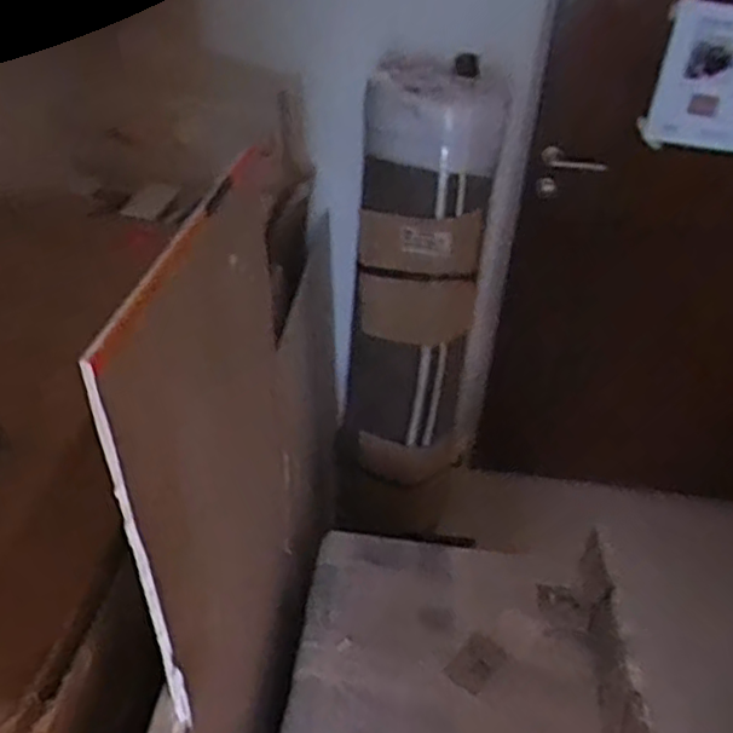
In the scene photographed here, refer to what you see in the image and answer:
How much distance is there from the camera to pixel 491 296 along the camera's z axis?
238.2 cm

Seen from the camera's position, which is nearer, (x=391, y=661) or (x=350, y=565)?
(x=391, y=661)

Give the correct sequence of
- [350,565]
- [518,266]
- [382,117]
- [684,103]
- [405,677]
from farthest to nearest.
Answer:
[518,266], [684,103], [382,117], [350,565], [405,677]

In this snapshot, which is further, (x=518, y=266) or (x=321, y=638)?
(x=518, y=266)

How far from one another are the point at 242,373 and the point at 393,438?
0.562 metres

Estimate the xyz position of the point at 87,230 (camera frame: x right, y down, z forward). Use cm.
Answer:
(-65.0, -31.7, 182.0)

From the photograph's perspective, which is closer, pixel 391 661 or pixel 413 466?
pixel 391 661

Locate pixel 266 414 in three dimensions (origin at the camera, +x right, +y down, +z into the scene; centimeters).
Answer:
(-17.6, 8.4, 137.9)

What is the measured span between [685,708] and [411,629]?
797 millimetres

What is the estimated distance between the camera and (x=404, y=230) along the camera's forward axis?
60.02 inches

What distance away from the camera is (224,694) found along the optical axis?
44.31 inches

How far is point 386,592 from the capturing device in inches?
53.36

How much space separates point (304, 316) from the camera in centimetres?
240.4

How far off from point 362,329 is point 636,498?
882mm

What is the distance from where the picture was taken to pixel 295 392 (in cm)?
246.3

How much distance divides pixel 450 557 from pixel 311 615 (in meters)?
0.272

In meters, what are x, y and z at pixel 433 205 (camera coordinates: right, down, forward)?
(0.130, -0.313, 1.513)

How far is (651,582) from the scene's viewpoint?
1.887 metres

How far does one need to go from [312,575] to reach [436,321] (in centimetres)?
61.1

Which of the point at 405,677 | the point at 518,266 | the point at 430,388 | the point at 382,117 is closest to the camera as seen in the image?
the point at 405,677

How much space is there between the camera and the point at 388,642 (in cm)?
127.6

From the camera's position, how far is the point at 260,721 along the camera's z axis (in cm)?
113.5

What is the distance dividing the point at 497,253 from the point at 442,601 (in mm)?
1239
